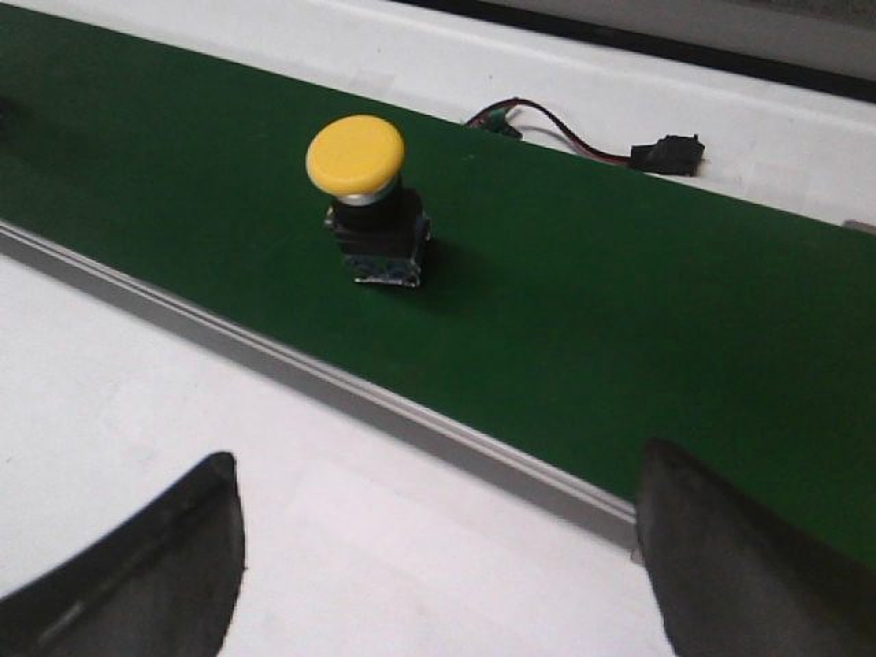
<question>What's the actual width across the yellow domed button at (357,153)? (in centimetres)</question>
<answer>3.5</answer>
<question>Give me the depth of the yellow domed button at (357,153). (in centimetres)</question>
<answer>24.1</answer>
